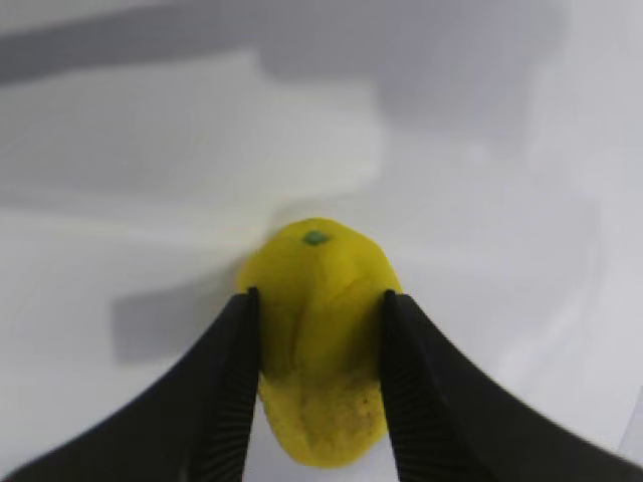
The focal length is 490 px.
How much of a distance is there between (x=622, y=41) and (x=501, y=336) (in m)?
0.14

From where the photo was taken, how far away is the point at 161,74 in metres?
0.12

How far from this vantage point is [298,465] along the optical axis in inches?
7.06

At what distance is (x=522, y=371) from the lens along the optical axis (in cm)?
23.6

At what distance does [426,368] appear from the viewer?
84mm

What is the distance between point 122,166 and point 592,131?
190 mm

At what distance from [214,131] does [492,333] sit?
0.15 m

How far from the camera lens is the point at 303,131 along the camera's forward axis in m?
0.15

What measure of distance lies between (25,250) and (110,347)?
0.114 ft

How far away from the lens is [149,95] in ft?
0.41

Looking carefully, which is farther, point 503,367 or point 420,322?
point 503,367

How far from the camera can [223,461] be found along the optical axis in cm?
7.7

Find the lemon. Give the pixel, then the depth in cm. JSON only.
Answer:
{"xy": [322, 342], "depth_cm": 10.8}

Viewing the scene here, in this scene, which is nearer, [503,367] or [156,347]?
[156,347]

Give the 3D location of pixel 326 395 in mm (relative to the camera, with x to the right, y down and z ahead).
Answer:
(1, 39, 112)

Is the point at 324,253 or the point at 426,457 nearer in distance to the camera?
the point at 426,457

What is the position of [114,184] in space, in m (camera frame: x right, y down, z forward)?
(-0.053, -0.010, 0.126)

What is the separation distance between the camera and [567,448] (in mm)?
62
